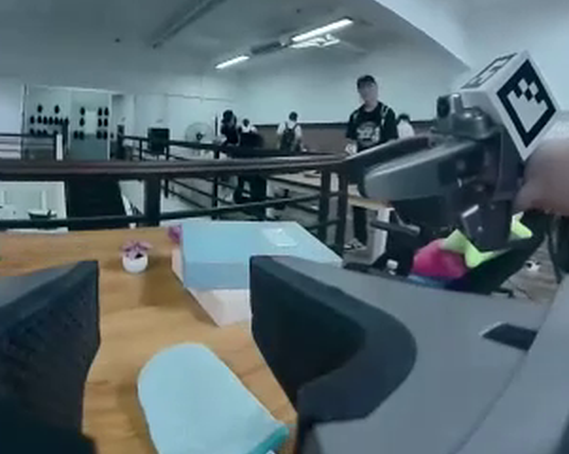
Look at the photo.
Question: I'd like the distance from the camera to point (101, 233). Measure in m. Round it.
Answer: 0.83

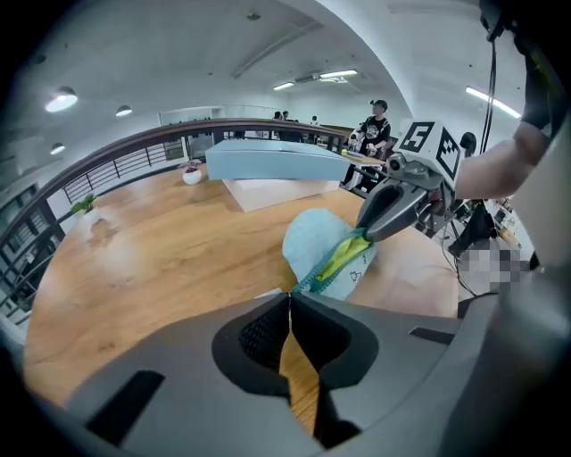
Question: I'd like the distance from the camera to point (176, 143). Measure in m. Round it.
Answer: 4.08

